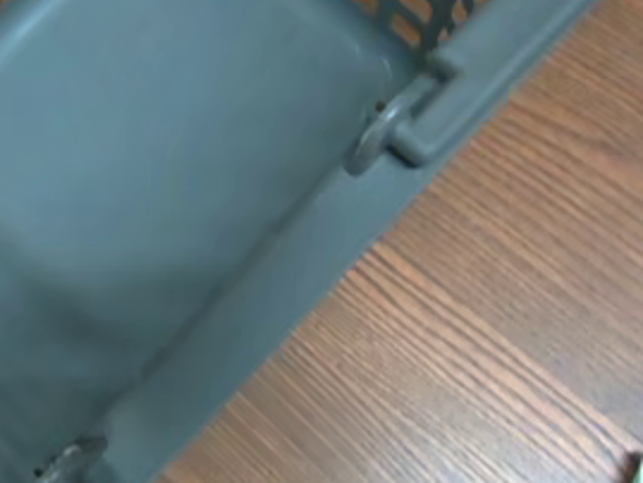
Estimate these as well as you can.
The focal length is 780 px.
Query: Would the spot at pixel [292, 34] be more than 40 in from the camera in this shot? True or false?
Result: False
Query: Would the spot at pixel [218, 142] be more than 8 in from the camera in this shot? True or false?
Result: True
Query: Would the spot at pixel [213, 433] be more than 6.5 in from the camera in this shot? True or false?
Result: True
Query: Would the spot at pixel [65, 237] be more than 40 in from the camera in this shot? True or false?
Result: False
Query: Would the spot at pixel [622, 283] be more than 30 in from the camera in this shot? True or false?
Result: False
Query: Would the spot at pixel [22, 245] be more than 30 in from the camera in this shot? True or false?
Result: False
